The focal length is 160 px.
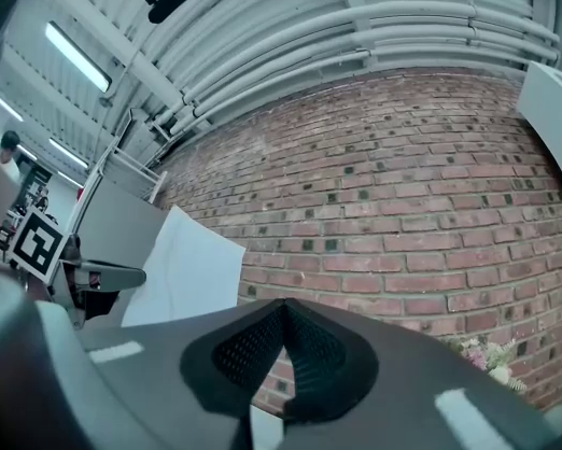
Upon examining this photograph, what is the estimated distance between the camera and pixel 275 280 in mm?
536

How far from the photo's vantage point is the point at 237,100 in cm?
109.7

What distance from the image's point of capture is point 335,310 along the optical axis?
89 millimetres

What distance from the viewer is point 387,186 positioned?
0.472 meters

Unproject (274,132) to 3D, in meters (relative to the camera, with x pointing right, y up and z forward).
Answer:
(-0.045, 0.557, 0.898)

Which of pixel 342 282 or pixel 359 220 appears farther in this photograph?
pixel 359 220

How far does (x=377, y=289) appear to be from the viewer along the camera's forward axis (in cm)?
38.5

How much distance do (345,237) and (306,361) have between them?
0.445 meters

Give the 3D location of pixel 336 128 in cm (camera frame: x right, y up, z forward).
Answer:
(26.3, 46.0, 67.8)

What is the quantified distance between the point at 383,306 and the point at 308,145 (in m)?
0.706

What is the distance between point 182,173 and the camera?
135.6 cm

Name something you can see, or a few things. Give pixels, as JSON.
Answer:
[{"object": "sheet", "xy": [192, 270]}]

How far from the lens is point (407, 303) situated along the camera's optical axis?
33.3 centimetres

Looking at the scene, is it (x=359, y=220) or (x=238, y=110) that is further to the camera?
(x=238, y=110)

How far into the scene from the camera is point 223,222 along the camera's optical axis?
2.560ft

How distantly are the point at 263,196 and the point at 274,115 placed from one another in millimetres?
695

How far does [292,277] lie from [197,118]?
1655mm

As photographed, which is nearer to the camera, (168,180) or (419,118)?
(419,118)
